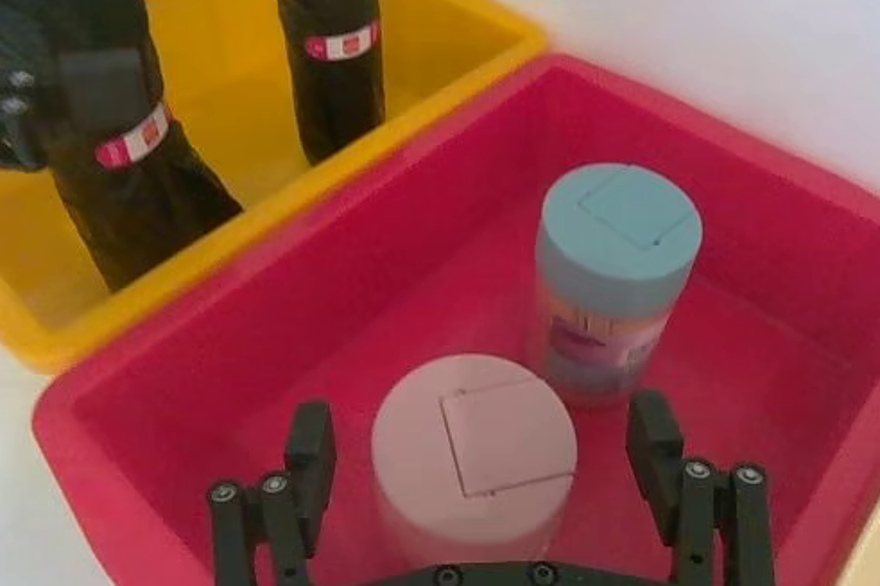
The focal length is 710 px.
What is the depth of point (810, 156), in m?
0.268
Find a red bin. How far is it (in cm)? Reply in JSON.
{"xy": [846, 296], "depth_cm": 25.8}
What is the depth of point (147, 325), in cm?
20.5
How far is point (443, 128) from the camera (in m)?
0.266
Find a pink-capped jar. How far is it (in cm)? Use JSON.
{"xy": [474, 457], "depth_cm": 16.4}
